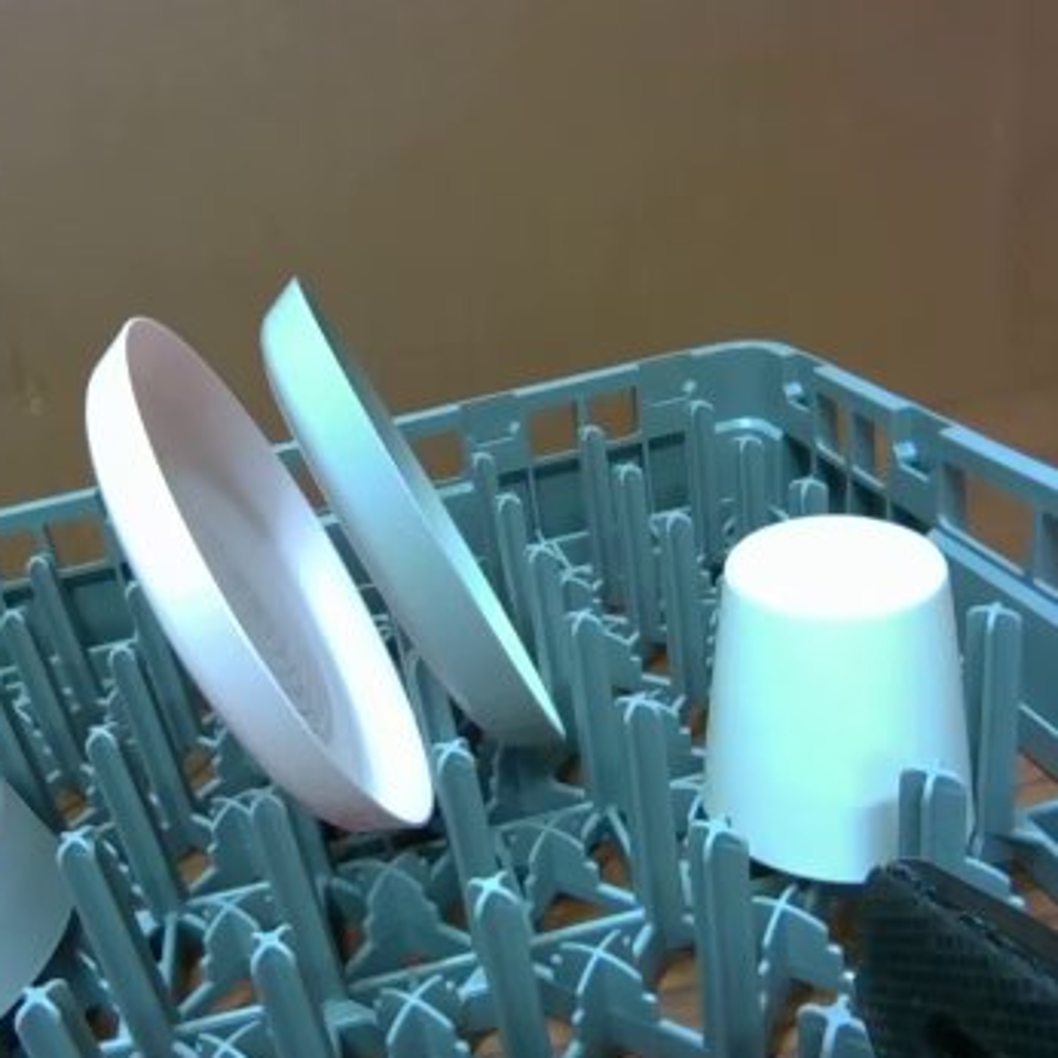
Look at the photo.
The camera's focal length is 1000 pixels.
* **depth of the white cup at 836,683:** 25.6 cm.
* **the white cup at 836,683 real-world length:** 10.1 cm.
